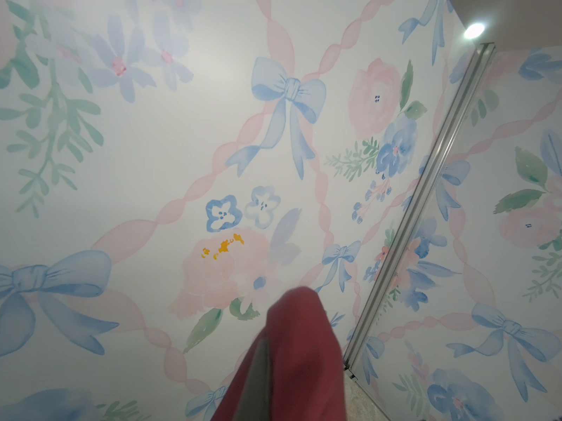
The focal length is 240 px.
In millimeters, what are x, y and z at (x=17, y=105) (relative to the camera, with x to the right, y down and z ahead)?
(-234, -87, 203)

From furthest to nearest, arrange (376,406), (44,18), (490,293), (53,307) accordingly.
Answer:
(376,406), (490,293), (53,307), (44,18)

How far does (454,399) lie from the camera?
61.8cm

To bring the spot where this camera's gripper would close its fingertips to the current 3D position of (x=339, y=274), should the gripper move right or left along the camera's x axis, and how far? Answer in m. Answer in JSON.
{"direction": "right", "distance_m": 0.159}

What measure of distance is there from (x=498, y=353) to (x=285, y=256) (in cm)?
55.9

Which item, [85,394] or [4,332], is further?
[85,394]

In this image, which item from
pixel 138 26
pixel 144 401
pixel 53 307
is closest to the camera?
pixel 138 26

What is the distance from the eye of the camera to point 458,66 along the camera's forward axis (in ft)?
2.028

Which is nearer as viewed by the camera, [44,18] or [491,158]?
[44,18]

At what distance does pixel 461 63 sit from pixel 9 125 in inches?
33.83

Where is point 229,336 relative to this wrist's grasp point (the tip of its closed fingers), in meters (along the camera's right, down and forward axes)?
(-0.100, 0.182, 0.367)

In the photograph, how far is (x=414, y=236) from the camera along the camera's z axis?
72.2 cm

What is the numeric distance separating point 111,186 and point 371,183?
0.515 meters

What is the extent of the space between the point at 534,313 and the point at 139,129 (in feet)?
2.675

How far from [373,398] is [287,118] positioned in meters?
0.868

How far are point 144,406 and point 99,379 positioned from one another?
0.110 metres

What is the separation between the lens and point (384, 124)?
52.3cm

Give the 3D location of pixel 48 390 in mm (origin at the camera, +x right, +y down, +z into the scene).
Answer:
(-302, 219, 289)

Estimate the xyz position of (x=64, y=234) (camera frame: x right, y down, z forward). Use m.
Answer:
(-0.240, 0.024, 0.251)

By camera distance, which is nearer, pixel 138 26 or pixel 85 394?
pixel 138 26

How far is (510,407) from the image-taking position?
0.541 meters

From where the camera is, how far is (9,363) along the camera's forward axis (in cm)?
25.5

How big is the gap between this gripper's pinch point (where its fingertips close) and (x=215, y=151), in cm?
28.0

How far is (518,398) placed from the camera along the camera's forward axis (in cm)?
53.4

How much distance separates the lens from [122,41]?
0.764ft

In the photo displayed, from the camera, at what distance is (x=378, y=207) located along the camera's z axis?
0.628 metres

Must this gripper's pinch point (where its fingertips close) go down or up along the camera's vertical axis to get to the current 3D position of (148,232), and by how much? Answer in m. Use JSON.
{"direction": "up", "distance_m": 0.026}
